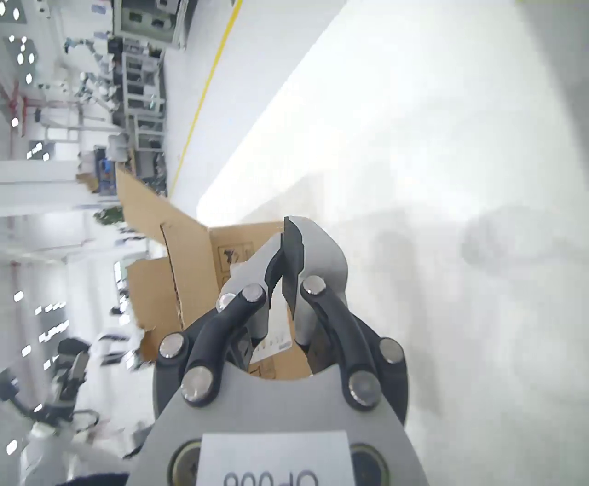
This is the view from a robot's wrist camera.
Operator: Estimate the distance between the camera and the spot at pixel (353, 299). Round it.
Robot: 0.3m
Operator: What depth would a depth sensor at the camera report for the spot at pixel (185, 13)? Round it.
Robot: 2.5m
Operator: what is distance of the spot at pixel (106, 124) to the camera
Round it.
Robot: 5.1m
Operator: ok so the spot at pixel (66, 398) and the spot at pixel (73, 128), which one is further away from the camera in this shot
Robot: The spot at pixel (73, 128)
Operator: What depth does the camera see the spot at pixel (148, 287) at? Round it.
Robot: 0.5m
Operator: what is distance between the spot at pixel (216, 108) and the spot at pixel (73, 128)
Round it.
Robot: 5.1m
Operator: Give me the direct distance from the spot at pixel (106, 124) to the spot at pixel (185, 13). Round it.
Robot: 4.0m
